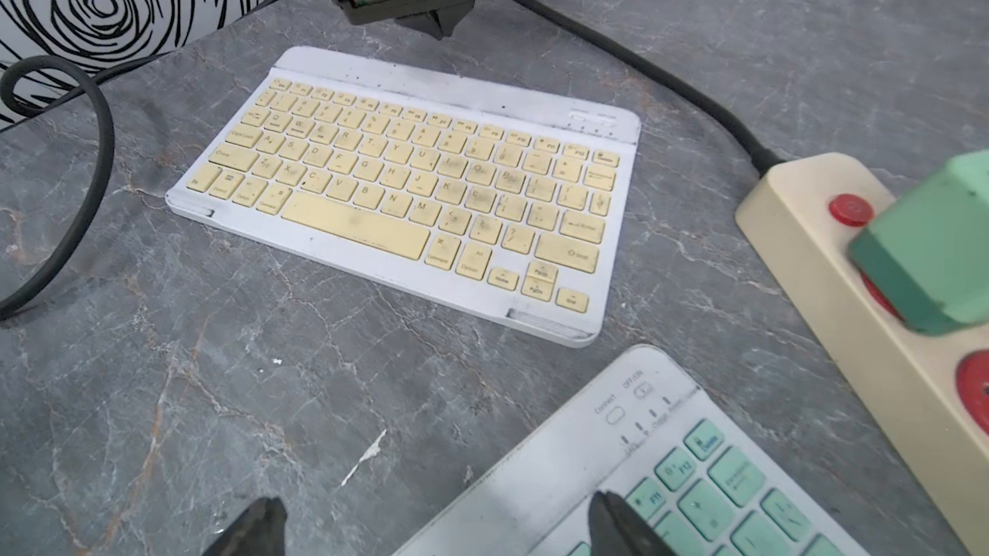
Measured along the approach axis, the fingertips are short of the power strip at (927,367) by 0.06 m.
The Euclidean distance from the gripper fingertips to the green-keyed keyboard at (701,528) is 0.11 m.
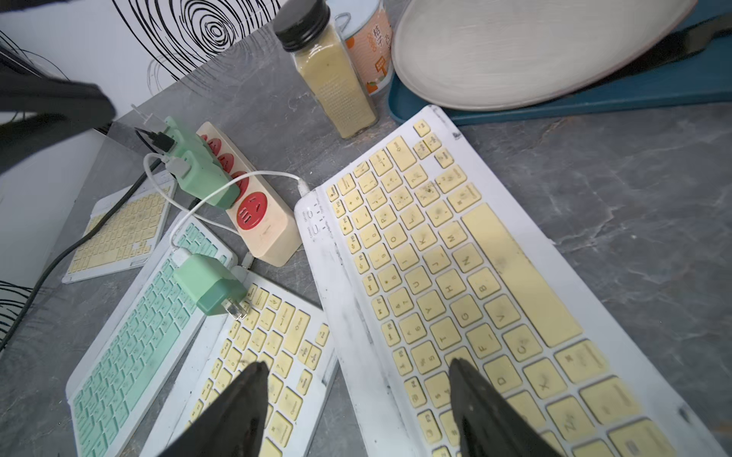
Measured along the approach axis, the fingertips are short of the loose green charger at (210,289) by 0.10 m.
